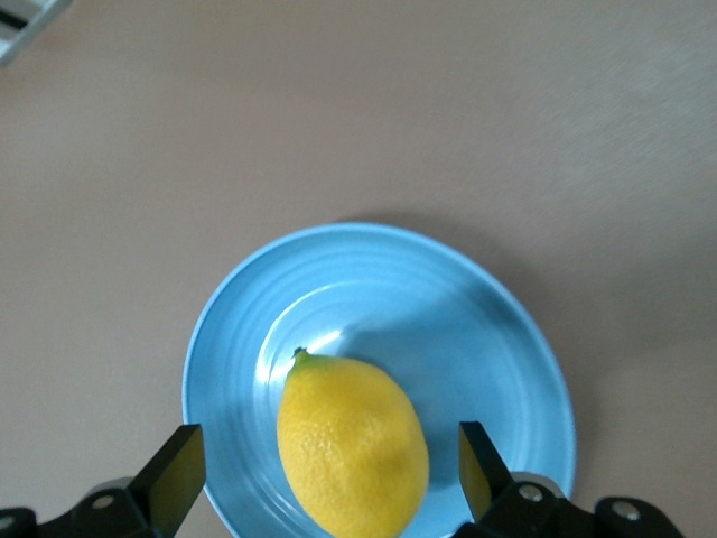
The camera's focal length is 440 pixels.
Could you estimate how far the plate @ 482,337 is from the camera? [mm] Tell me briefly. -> The depth is 196mm.
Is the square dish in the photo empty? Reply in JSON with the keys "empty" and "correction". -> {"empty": false, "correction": "The dish is round, not square."}
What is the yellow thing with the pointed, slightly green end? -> A lemon
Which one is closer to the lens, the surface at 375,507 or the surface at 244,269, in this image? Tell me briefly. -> The surface at 375,507 is nearer.
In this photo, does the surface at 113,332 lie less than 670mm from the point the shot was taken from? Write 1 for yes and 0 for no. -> 1
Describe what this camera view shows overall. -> A fruit rests on a round dish, which sits on a plain beige-grey surface. The two dark jaws of a gripper reach in from the bottom corners, one on each side of the fruit. Part of a pale object is cut off at the top left corner.
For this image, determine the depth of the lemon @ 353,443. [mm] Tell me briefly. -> 167mm.
